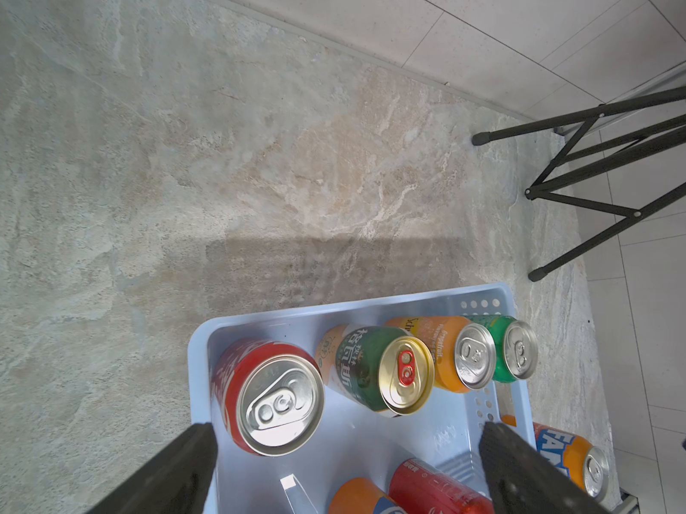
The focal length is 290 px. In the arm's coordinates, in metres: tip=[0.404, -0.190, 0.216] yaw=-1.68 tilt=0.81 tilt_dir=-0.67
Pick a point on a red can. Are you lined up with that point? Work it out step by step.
Red can: pixel (268, 386)
Where the gripper would land if lowered vertically: (277, 387)
Error right in the picture ≈ -0.005 m
Error up in the picture ≈ 0.000 m
Picture right, in the arm's axes = (cos(yaw), sin(yaw)) = (cos(-1.68), sin(-1.68)) = (-0.109, -0.994)
Picture up, in the arm's axes = (-sin(yaw), cos(yaw)) = (0.994, -0.109)
Move = error right · picture right + error up · picture up = -0.005 · (-0.109, -0.994) + 0.000 · (0.994, -0.109) = (0.001, 0.005) m
Goal = tip + move = (0.404, -0.190) + (0.001, 0.005) = (0.405, -0.185) m
Length of the move = √(0.001² + 0.005²) = 0.005 m
Lined up (within 0.02 m)? 0.005 < 0.02, so yes
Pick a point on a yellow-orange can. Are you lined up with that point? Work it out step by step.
Yellow-orange can: pixel (460, 343)
Where the gripper would land if lowered vertically: (277, 387)
Error right in the picture ≈ 0.155 m
Error up in the picture ≈ 0.019 m
Picture right, in the arm's axes = (cos(yaw), sin(yaw)) = (cos(-1.68), sin(-1.68)) = (-0.109, -0.994)
Picture up, in the arm's axes = (-sin(yaw), cos(yaw)) = (0.994, -0.109)
Move = error right · picture right + error up · picture up = 0.155 · (-0.109, -0.994) + 0.019 · (0.994, -0.109) = (0.002, -0.156) m
Goal = tip + move = (0.404, -0.190) + (0.002, -0.156) = (0.406, -0.346) m
Length of the move = √(0.002² + (-0.156)²) = 0.156 m
Lined up (within 0.02 m)? 0.156 ≥ 0.02, so no
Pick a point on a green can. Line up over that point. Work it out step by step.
Green can: pixel (514, 338)
Where the gripper would land if lowered vertically: (277, 387)
Error right in the picture ≈ 0.228 m
Error up in the picture ≈ 0.022 m
Picture right, in the arm's axes = (cos(yaw), sin(yaw)) = (cos(-1.68), sin(-1.68)) = (-0.109, -0.994)
Picture up, in the arm's axes = (-sin(yaw), cos(yaw)) = (0.994, -0.109)
Move = error right · picture right + error up · picture up = 0.228 · (-0.109, -0.994) + 0.022 · (0.994, -0.109) = (-0.003, -0.229) m
Goal = tip + move = (0.404, -0.190) + (-0.003, -0.229) = (0.401, -0.419) m
Length of the move = √((-0.003)² + (-0.229)²) = 0.229 m
Already lined up (within 0.02 m)? 0.229 ≥ 0.02, so no
